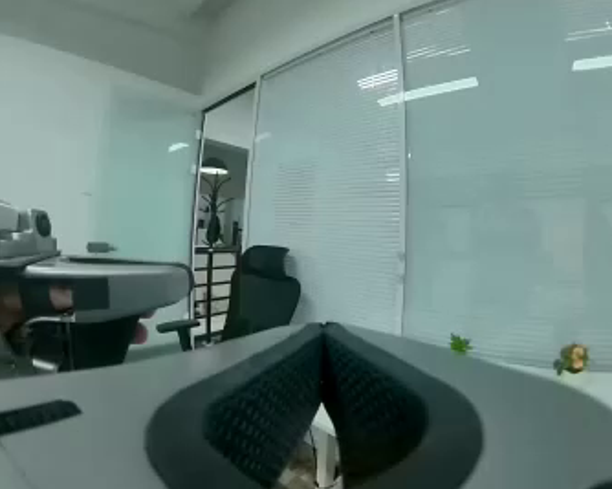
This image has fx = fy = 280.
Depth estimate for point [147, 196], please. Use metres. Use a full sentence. The estimated depth of point [147, 196] from the camera is 2.143 metres.
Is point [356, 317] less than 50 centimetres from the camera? nope
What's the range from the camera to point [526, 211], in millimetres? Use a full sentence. In this image, the depth of point [526, 211] is roughly 799 millimetres.
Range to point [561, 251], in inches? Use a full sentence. The depth of point [561, 251] is 28.5 inches.
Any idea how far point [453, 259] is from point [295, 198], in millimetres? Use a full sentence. A straight line from point [453, 259] to point [295, 198] would be 890 millimetres long.
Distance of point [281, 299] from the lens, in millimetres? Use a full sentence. Point [281, 299] appears at a camera distance of 1433 millimetres.
